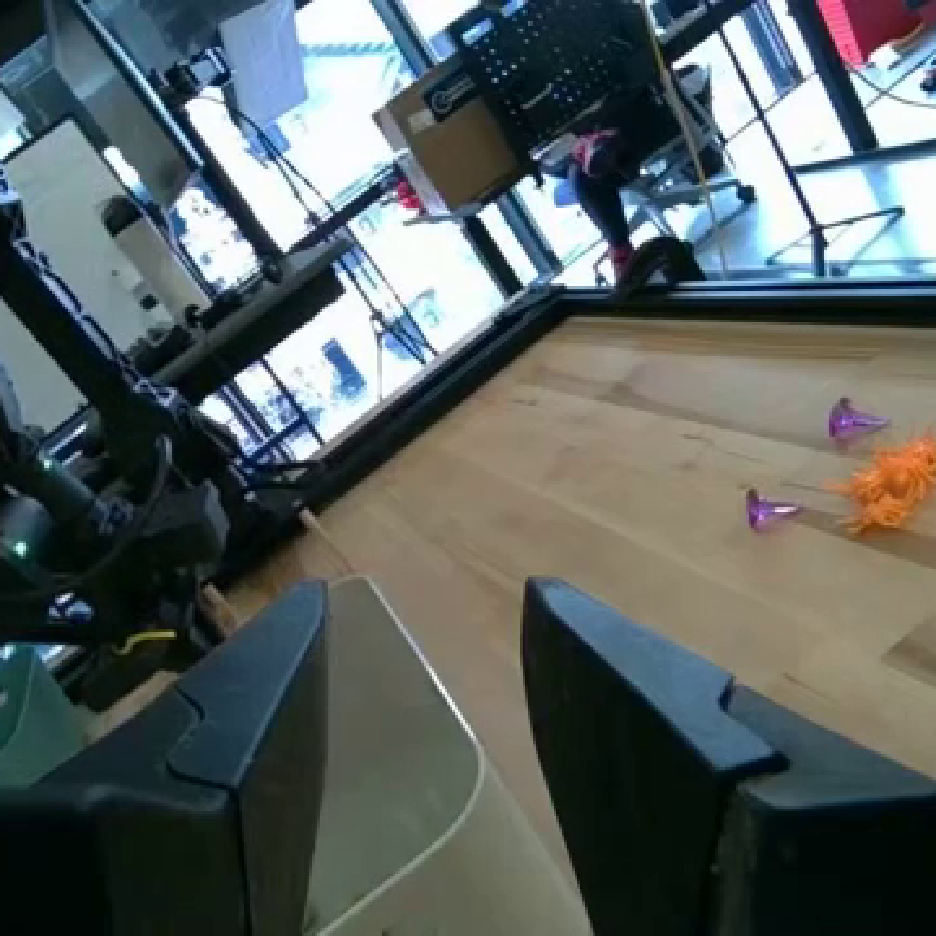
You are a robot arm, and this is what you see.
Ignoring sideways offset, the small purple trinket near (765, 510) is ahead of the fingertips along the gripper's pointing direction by 262 mm.
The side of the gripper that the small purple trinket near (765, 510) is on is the right.
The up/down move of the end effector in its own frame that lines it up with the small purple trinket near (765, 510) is 99 mm down.
